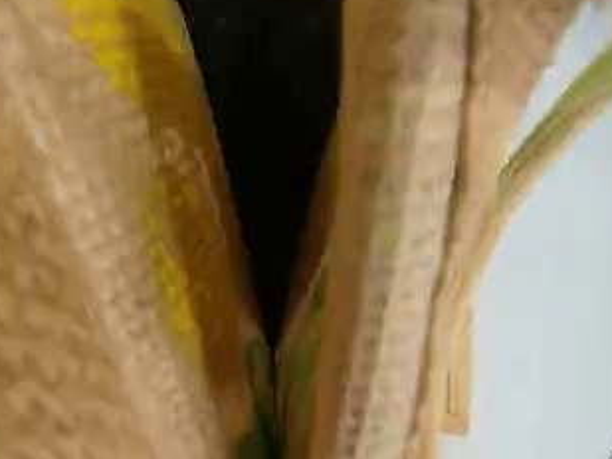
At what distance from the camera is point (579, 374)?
1.291 metres

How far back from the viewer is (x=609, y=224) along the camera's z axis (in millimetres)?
1270

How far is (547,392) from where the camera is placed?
128.3 centimetres

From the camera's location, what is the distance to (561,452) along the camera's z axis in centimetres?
130.0

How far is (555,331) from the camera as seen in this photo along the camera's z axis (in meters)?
1.273
